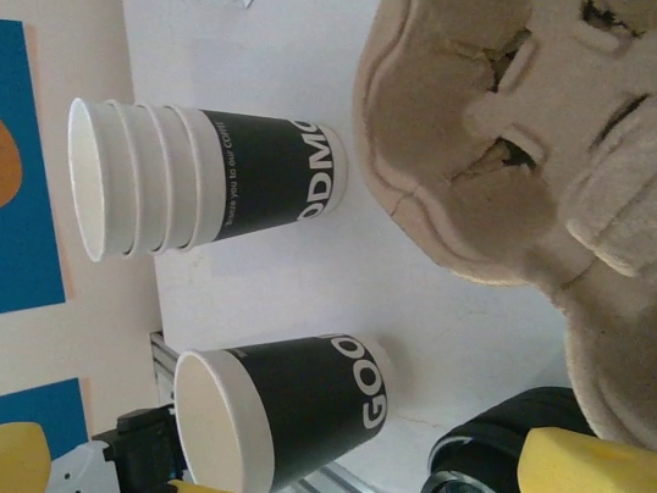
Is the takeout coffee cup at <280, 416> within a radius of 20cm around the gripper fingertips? Yes
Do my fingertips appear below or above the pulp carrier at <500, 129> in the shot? Below
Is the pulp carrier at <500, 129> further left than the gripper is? No
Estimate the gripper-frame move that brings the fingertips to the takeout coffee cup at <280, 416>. 0.1cm to the left; 8.7cm down; 10.2cm forward
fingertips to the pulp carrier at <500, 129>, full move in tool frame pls 7.9cm to the right; 4.1cm up; 11.3cm forward
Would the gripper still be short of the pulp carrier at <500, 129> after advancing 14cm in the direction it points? No
